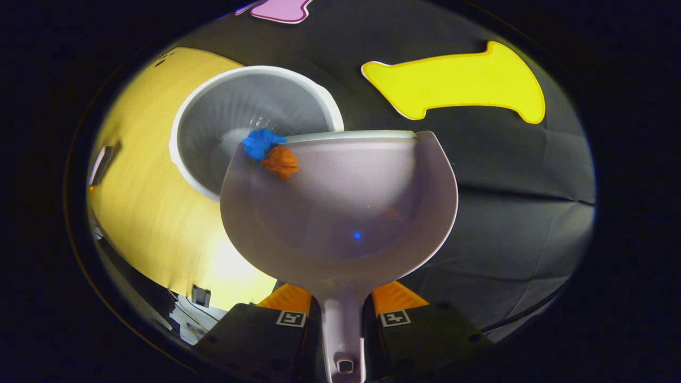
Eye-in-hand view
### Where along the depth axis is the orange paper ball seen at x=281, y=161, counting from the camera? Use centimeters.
16.6 cm

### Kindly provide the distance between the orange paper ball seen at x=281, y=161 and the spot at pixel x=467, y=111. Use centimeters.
28.1 cm

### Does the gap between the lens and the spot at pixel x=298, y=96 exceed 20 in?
No

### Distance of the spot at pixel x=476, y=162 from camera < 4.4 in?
No

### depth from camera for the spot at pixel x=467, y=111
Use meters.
0.178 m

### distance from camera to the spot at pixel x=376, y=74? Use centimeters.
20.0 cm

